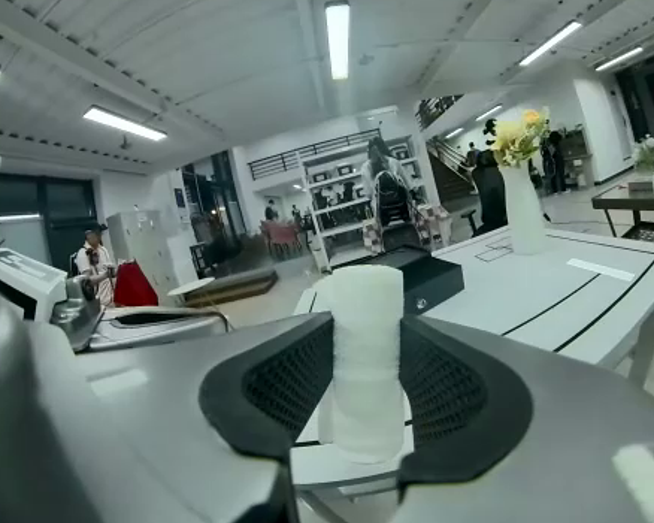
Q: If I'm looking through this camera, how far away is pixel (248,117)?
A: approx. 3.27 m
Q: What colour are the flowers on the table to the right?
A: Mostly yellow
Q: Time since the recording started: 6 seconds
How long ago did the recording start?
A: The recording started 6 seconds ago.
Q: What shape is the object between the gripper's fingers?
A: It is roughly a cylinder standing upright.
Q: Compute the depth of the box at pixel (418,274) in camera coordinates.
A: approx. 0.51 m
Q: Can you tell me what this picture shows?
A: A gripper with dark, textured fingers is around a pale upright object in a large bright room with tables, shelves, flowers and a few people in the background.
